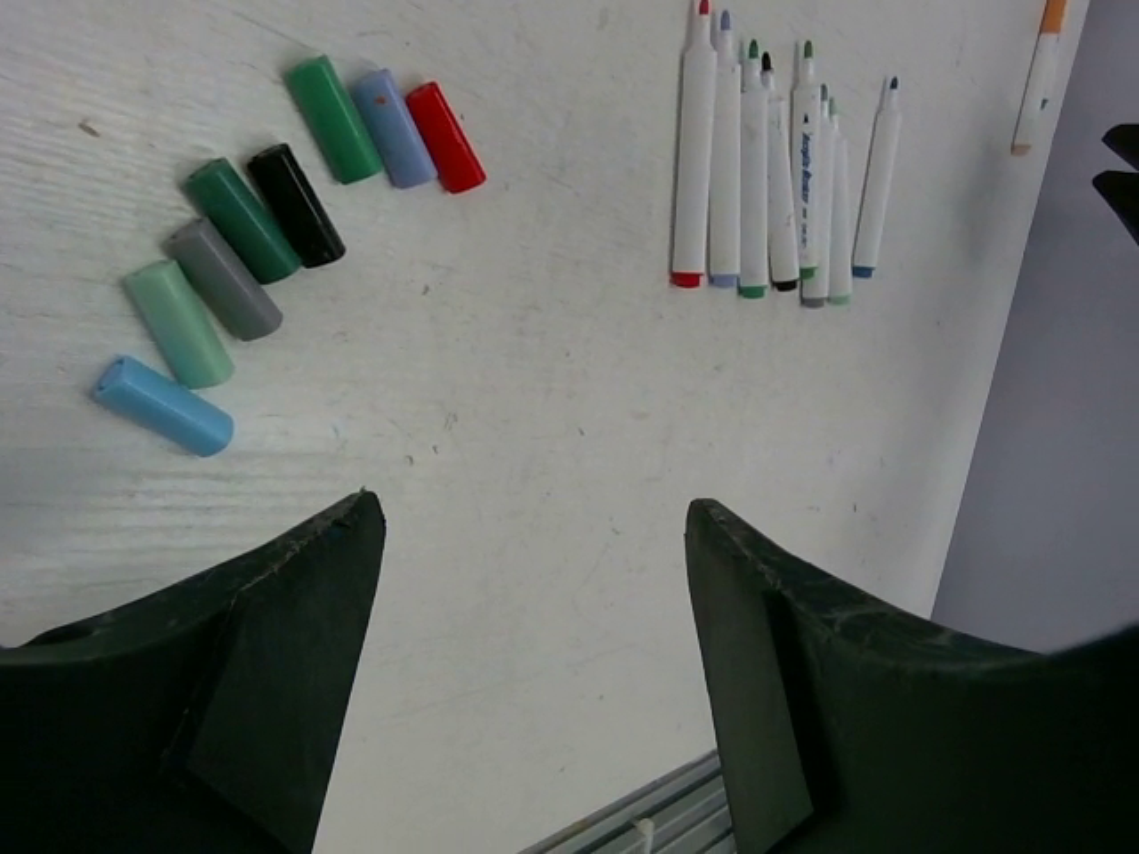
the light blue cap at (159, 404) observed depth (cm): 17
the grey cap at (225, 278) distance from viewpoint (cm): 17
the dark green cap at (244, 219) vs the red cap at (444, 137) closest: dark green cap
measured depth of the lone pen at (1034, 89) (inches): 22
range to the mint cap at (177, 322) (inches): 6
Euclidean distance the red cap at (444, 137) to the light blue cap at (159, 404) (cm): 11
